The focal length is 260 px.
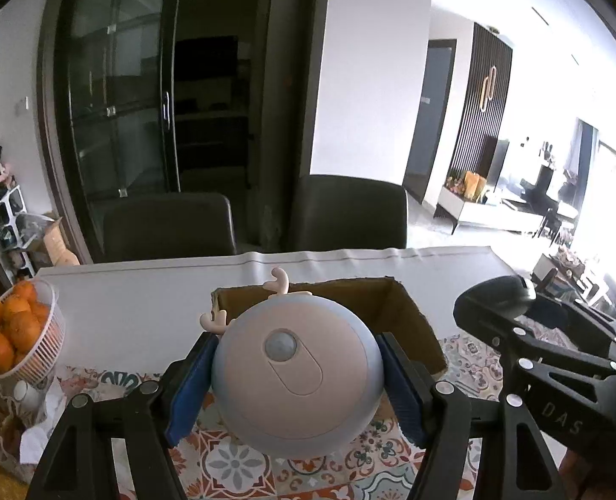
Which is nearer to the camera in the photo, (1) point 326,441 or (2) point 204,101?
(1) point 326,441

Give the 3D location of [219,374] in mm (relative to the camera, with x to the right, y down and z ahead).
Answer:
(-33, 47, 87)

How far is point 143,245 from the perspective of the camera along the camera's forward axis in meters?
0.56

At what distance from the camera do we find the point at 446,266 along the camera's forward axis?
2.127ft

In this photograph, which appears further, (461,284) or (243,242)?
(243,242)

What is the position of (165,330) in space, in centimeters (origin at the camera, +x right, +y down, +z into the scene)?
(-25.0, 13.9, 39.3)

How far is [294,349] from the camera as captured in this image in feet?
0.29

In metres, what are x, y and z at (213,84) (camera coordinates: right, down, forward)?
(-0.982, -1.797, 2.274)

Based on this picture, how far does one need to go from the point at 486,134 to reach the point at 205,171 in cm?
328.6

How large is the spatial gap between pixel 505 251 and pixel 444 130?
1464 mm

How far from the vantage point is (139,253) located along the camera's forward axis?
0.56 meters

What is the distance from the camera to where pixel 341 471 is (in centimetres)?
24.3

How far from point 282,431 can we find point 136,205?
0.65 meters

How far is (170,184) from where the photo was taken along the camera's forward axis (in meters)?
1.31

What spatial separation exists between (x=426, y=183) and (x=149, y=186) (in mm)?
2851

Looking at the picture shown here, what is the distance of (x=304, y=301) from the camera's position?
4.05 inches

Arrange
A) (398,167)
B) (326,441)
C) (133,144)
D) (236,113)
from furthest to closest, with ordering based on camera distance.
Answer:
1. (236,113)
2. (398,167)
3. (133,144)
4. (326,441)

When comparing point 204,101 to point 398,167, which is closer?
point 398,167

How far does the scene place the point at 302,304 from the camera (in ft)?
0.33

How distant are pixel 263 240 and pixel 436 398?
1760mm

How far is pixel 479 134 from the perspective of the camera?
2.20m

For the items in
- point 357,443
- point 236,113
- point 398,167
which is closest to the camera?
point 357,443

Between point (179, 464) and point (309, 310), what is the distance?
0.32m
